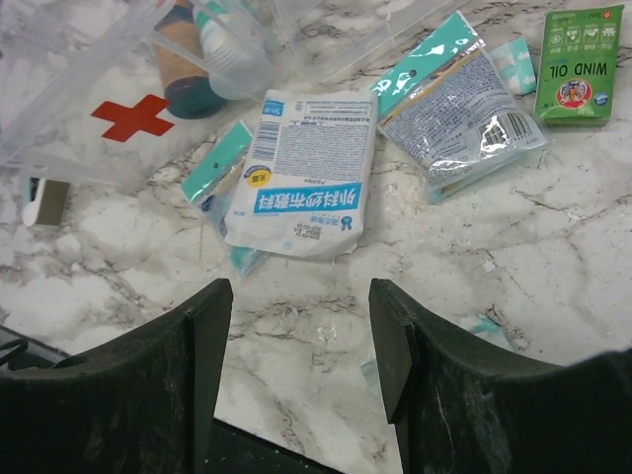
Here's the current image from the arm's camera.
1. Is the red cross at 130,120 neither left of the centre nor in the exact middle of the photo?
no
2. When the wrist drifts right in the image from above the teal-topped packet at 455,35, is it going away from or toward the red cross?
away from
3. After a quarter turn to the left, which edge would the teal-topped packet at 455,35 be closer to, the bottom or top?
top
